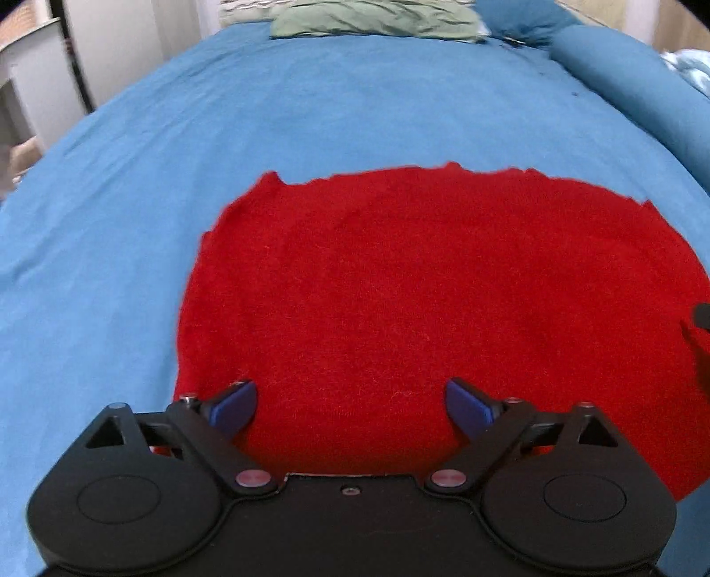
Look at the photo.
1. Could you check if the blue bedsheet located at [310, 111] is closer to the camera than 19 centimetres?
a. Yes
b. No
b.
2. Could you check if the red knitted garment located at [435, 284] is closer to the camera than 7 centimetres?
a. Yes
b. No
b.
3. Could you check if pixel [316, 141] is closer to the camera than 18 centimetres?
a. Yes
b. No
b.
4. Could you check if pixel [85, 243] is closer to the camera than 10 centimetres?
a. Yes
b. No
b.
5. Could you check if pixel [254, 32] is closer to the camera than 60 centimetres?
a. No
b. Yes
a.
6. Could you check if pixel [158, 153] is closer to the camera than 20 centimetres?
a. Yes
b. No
b.
